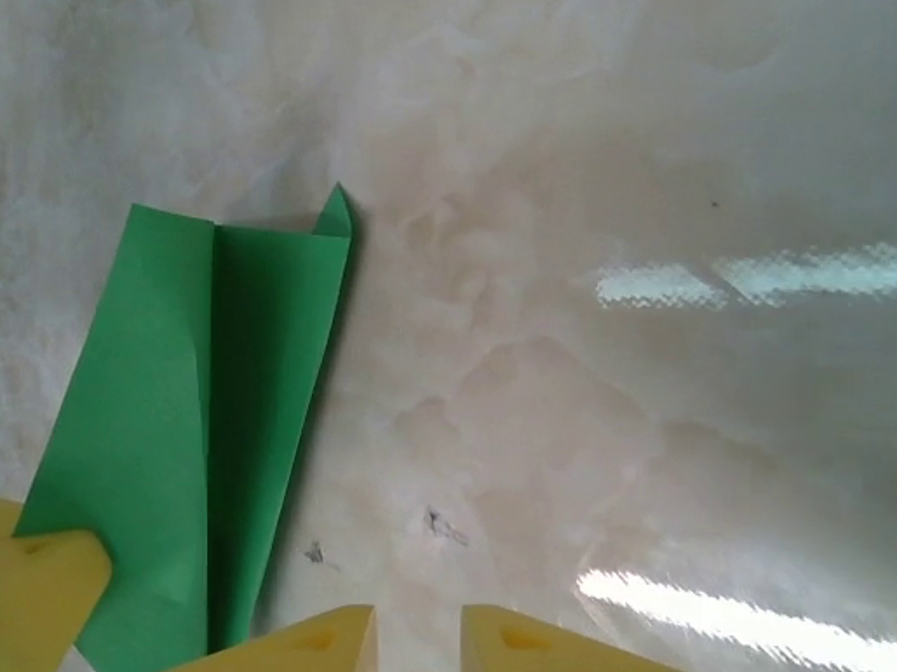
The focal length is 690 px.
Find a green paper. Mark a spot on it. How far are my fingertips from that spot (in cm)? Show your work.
Where the fingertips would meet: at (421, 637), depth ≈ 9.3 cm
Green paper: at (182, 422), depth ≈ 16.8 cm
Ahead = object depth − fingertip depth = 16.8 − 9.3 = 7.5 cm
Right of the fingertips ≈ -5.8 cm
Down from the fingertips ≈ -2.5 cm
Straight-line distance = √(ahead² + right² + down²) = √(7.5² + (-5.8)² + (-2.5)²) = 9.8 cm
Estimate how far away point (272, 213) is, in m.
0.188
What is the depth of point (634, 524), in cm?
12.2
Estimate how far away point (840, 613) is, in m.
0.099
